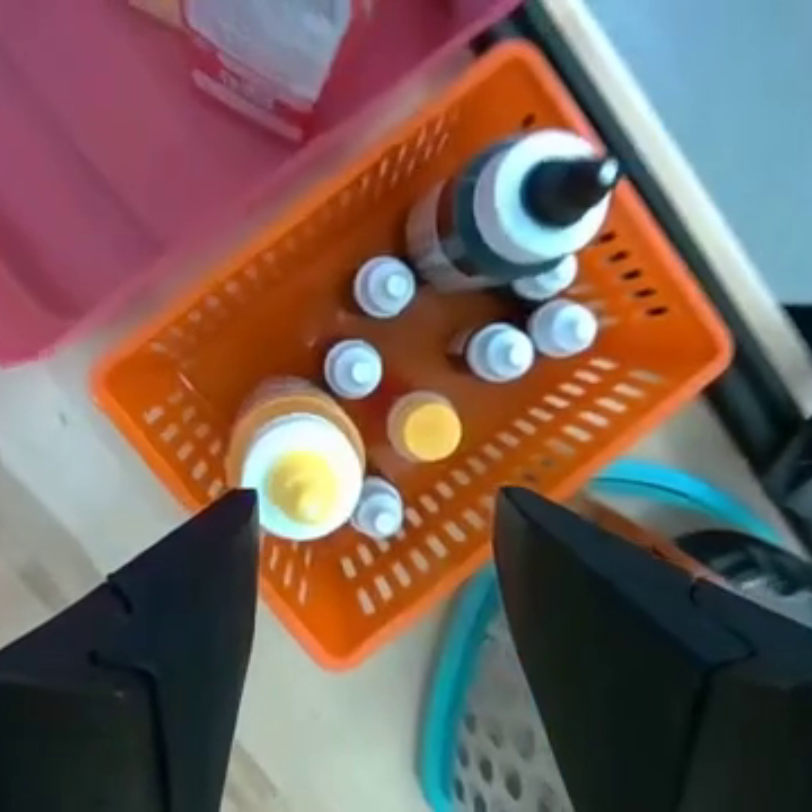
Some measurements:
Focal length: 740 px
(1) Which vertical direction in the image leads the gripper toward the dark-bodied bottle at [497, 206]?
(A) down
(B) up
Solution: (B) up
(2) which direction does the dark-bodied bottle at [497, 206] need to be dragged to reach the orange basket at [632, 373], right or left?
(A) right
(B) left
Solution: (A) right
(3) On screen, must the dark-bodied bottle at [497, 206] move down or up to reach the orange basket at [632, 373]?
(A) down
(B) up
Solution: (A) down
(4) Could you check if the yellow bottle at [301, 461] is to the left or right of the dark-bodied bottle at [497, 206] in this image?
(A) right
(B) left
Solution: (B) left
